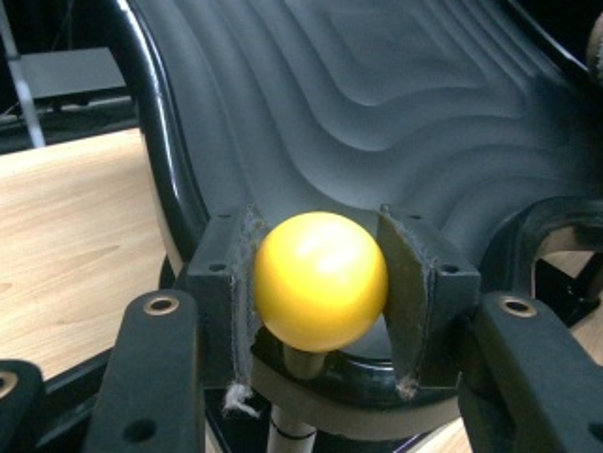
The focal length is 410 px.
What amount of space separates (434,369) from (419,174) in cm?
13.9

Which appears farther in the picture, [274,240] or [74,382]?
[274,240]

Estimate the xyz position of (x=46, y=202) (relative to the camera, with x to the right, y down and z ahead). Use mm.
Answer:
(-216, -20, 331)

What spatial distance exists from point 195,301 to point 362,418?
0.057 m

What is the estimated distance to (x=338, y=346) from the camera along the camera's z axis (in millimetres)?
90

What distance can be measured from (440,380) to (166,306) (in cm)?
5.3

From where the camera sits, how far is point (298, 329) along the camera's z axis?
0.086 meters

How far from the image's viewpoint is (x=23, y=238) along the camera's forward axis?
0.292 meters

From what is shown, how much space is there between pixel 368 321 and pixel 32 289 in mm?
250

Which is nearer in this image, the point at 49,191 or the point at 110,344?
the point at 110,344

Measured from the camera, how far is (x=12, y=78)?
1308 mm

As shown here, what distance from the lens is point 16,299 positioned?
0.805ft

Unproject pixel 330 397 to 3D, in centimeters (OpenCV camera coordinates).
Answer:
(0.7, 4.2, 10.0)

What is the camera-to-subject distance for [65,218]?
31.6 centimetres

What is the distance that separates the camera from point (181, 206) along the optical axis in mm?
125

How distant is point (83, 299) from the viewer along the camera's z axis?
25.2cm

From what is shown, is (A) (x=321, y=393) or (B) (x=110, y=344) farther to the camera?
(B) (x=110, y=344)

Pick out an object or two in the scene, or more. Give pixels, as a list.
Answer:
- tray [406, 104]
